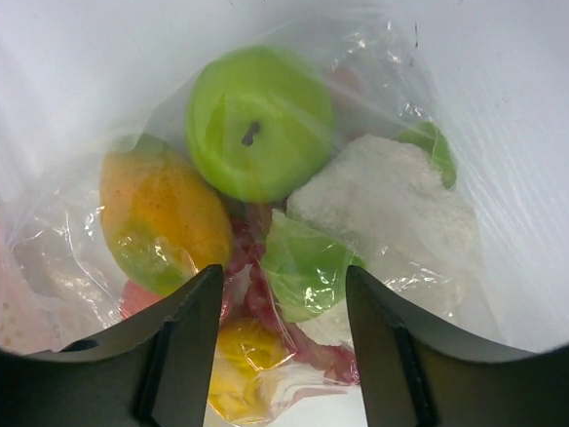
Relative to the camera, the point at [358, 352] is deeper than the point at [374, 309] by 25 mm.
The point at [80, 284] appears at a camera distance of 298 mm.
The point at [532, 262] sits 235 mm from the camera.
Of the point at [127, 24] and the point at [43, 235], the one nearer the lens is the point at [127, 24].
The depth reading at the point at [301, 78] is 177 mm.
